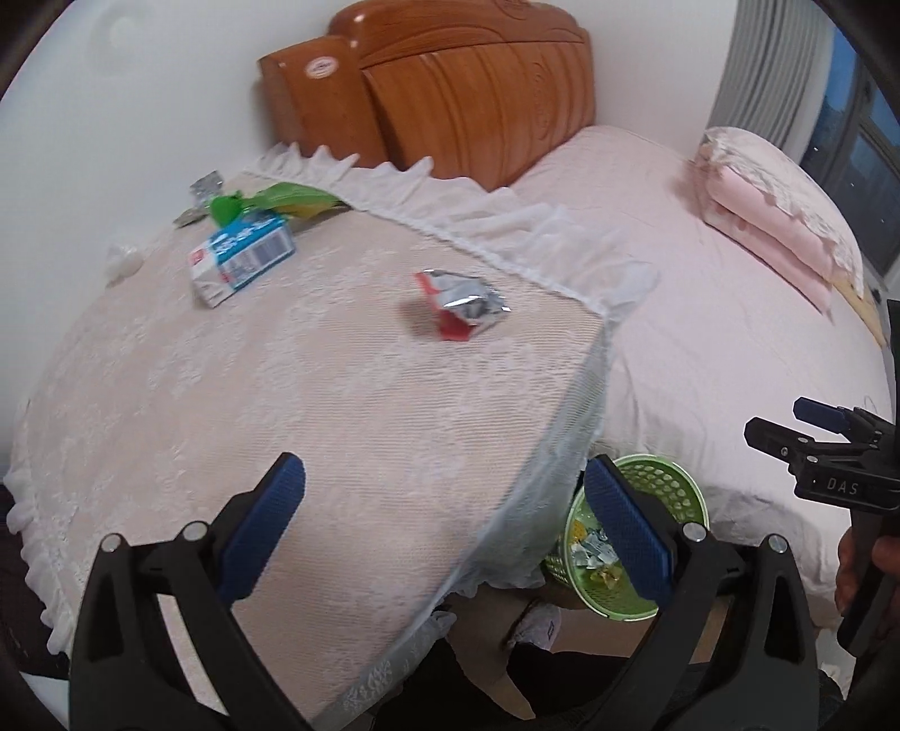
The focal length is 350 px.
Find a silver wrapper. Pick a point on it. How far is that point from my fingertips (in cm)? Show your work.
Where the fingertips would meet: at (443, 457), depth ≈ 13.1 cm
Silver wrapper: at (464, 295), depth ≈ 22.4 cm
Ahead = object depth - fingertip depth = 22.4 - 13.1 = 9.3 cm
Right of the fingertips ≈ 1.3 cm
Down from the fingertips ≈ -8.1 cm
Distance = √(ahead² + right² + down²) = √(9.3² + 1.3² + (-8.1)²) = 12.4 cm
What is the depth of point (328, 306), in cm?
27.0
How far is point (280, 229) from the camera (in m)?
0.283
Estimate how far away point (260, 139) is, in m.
0.436
